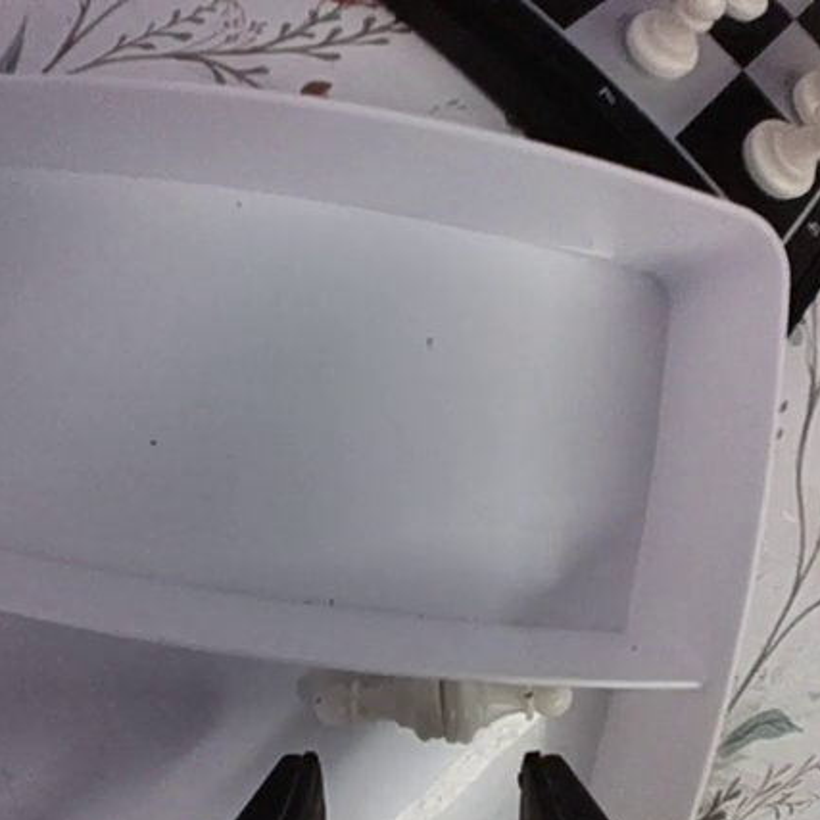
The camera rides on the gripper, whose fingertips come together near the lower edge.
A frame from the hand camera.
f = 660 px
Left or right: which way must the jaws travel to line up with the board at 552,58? right
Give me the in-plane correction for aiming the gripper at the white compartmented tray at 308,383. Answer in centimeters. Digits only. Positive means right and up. [-2.1, 4.7]
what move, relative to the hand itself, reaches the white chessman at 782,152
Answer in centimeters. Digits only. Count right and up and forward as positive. [7.3, 9.5, 6.4]
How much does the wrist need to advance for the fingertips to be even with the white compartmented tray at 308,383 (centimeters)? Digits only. 5.0
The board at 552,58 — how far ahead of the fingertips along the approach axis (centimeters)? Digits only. 7.2
